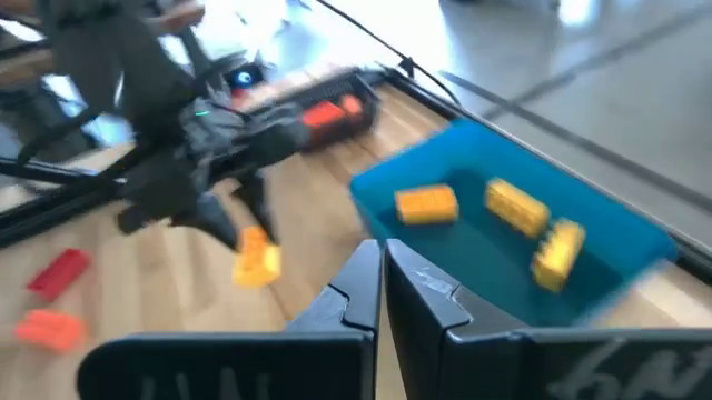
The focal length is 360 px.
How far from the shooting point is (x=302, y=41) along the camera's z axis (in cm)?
330.5

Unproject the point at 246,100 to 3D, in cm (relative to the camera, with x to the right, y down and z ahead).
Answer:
(-21.7, -19.9, 72.9)

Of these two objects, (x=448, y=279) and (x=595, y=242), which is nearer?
(x=448, y=279)

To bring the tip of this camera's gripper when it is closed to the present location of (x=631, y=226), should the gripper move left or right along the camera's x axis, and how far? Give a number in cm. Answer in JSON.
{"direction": "right", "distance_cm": 23.7}

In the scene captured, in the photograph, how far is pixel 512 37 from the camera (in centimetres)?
269.6

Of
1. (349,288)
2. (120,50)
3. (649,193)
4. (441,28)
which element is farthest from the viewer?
(441,28)

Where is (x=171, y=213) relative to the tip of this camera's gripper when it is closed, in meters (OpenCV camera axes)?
(-0.144, -0.008, 0.155)

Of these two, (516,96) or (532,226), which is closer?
(532,226)

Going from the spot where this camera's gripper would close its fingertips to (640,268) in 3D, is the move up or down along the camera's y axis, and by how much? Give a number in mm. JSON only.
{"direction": "down", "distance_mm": 44}

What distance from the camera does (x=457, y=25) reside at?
304.7cm

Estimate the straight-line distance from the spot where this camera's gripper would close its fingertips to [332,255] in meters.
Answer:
0.321

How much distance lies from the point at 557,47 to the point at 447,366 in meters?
2.990

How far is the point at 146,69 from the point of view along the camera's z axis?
214 mm

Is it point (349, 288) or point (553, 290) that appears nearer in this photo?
point (349, 288)

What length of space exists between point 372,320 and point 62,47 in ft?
0.792

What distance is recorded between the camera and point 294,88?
739mm

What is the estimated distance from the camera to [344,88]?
642 millimetres

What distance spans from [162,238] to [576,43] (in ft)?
9.495

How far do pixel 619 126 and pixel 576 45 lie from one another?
983 millimetres

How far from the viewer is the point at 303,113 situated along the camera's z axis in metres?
0.636

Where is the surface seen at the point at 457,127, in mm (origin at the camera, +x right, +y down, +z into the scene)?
(129, -91, 453)

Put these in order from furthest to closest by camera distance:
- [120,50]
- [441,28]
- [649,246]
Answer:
[441,28]
[649,246]
[120,50]

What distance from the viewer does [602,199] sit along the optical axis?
1.100ft

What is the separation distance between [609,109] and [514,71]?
0.641m

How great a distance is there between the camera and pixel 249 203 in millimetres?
321

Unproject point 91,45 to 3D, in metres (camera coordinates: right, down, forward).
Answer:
(-0.149, -0.088, 0.204)

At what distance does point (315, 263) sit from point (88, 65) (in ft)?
0.929
